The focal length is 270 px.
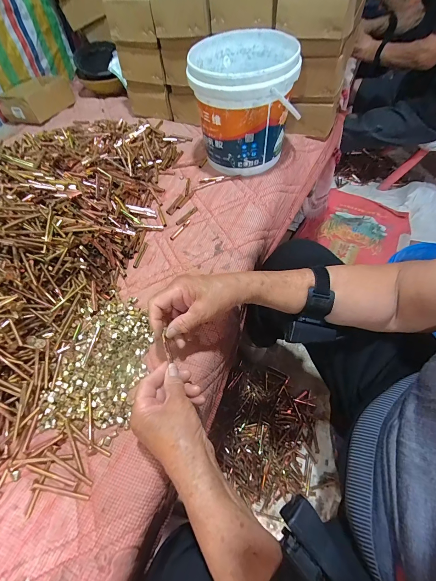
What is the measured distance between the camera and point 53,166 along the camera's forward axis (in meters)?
0.555

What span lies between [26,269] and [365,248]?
112.9 cm

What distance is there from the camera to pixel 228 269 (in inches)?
18.30

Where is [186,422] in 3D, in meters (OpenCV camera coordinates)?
(-0.032, 0.135, 0.273)

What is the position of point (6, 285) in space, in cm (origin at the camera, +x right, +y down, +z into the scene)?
(-30.5, -0.7, 38.7)

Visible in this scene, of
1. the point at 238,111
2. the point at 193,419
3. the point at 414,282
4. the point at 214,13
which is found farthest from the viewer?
the point at 214,13

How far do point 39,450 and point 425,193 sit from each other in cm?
162.0

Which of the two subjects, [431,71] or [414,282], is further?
[431,71]

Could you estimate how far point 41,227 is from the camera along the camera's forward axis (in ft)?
1.504

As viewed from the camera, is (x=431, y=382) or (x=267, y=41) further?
(x=267, y=41)

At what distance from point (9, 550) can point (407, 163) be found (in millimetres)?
1680

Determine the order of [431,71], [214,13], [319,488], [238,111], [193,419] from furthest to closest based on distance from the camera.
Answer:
[431,71], [319,488], [214,13], [238,111], [193,419]

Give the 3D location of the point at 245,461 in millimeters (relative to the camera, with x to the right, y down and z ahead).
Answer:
(70, 442, 690)

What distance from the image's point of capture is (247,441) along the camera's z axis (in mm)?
703

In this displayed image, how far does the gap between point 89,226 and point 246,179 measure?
0.344 metres

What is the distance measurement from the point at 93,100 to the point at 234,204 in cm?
68.2

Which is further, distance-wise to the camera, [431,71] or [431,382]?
[431,71]

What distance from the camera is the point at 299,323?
380 millimetres

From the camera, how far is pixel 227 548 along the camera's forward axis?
0.221 metres

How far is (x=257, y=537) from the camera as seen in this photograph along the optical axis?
0.234 m

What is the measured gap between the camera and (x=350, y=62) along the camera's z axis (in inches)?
39.02

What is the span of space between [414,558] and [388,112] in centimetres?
132.5

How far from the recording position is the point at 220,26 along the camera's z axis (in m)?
0.567
